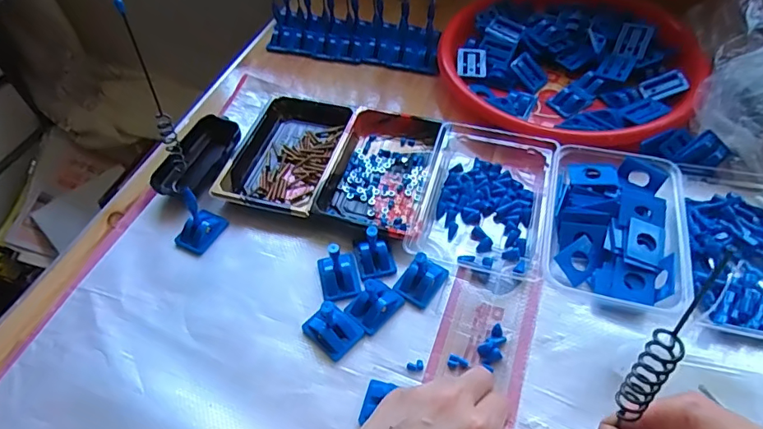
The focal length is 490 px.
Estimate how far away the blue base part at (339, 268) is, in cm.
42.1
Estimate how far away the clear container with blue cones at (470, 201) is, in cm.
47.2
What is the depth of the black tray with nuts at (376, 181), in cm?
50.6
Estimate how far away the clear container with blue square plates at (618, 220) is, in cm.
43.5
